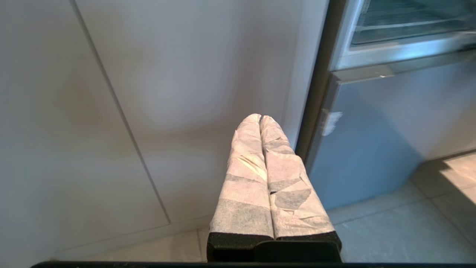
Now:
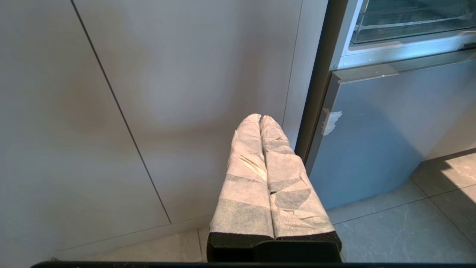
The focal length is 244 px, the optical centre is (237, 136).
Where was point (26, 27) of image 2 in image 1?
[27, 28]
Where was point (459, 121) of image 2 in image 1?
[458, 121]
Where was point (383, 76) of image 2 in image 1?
[382, 76]
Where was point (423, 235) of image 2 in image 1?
[423, 236]
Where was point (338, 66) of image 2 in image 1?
[338, 67]
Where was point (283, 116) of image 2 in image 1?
[283, 116]
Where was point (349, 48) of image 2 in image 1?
[349, 49]
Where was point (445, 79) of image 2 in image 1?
[444, 80]
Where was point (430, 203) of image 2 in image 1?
[429, 204]
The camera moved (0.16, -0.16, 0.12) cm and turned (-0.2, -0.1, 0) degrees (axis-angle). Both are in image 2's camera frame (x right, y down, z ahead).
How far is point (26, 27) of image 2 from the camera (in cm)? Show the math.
In image 1: (27, 28)
Lens distortion: small
Without the rotation = (27, 28) rotated by (0.2, 0.1, 0) degrees = (27, 27)
Parallax in x = 27 - 26 = 1 px, too small to triangulate
Depth by eye ~ 44.2 cm
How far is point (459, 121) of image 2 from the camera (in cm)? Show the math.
In image 1: (458, 121)
Lens distortion: small
Without the rotation = (458, 121) rotated by (0.2, 0.1, 0) degrees = (459, 120)
Parallax in y = 120 - 121 = -1 px, too small to triangulate
Depth by eye ~ 114.8 cm
